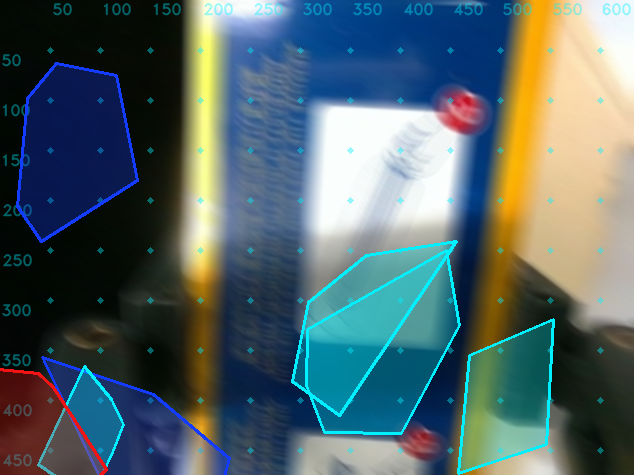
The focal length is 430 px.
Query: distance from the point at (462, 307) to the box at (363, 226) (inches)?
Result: approximately 0.9 inches
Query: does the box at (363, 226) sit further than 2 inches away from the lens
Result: yes
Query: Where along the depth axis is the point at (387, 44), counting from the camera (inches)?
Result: approximately 2.7 inches
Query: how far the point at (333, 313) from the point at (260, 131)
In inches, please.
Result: approximately 1.4 inches
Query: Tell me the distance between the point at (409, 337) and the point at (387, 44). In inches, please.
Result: approximately 2.0 inches
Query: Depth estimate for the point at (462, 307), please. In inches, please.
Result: approximately 3.1 inches
